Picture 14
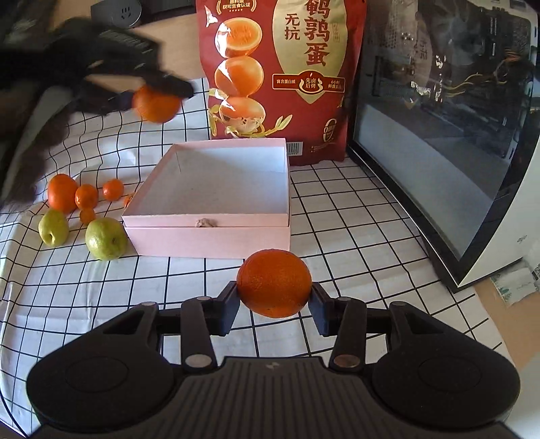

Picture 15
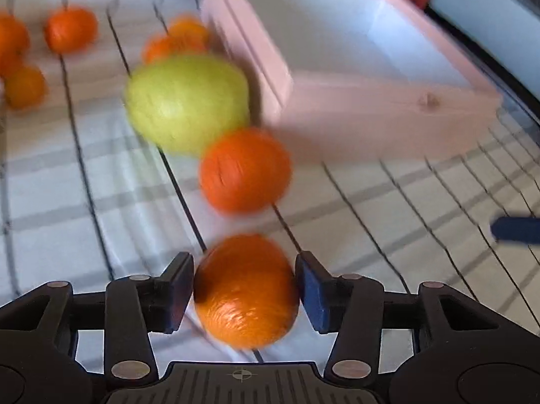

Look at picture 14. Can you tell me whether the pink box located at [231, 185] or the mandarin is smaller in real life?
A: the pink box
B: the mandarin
B
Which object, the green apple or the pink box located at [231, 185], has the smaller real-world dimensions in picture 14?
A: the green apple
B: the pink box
A
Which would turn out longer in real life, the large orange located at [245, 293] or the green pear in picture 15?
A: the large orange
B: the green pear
B
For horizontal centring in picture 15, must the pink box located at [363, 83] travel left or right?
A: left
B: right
A
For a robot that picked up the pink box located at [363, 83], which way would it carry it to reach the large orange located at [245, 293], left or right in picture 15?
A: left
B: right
A
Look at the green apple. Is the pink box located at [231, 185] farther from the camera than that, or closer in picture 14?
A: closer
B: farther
B
